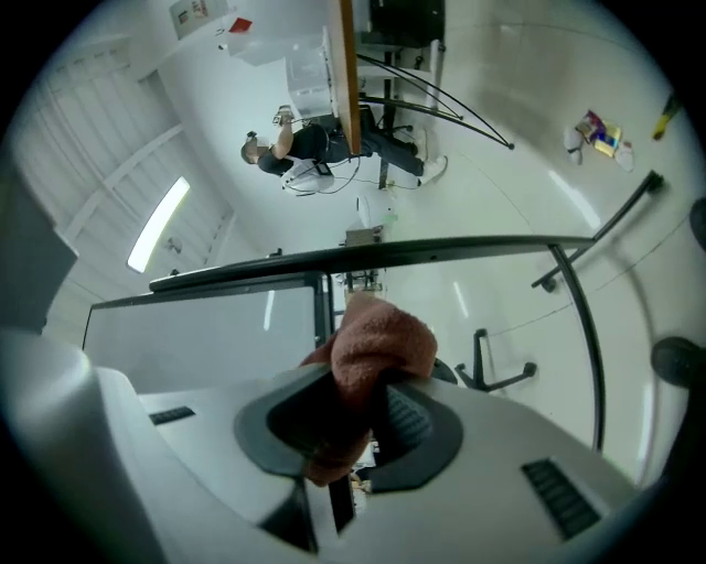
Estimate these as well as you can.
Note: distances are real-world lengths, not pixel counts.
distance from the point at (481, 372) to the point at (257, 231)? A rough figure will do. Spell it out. Three thousand seven hundred fourteen millimetres.
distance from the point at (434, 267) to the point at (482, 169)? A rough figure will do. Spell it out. Nine hundred five millimetres.
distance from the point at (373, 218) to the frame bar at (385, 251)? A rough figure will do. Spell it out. Two thousand two hundred seventy-two millimetres.
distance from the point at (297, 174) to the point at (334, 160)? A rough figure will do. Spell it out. Three hundred thirteen millimetres.
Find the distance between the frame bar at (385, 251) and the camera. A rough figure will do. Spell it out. One hundred eighty-two millimetres.
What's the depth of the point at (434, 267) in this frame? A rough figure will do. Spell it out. One thousand four hundred twenty-four millimetres.
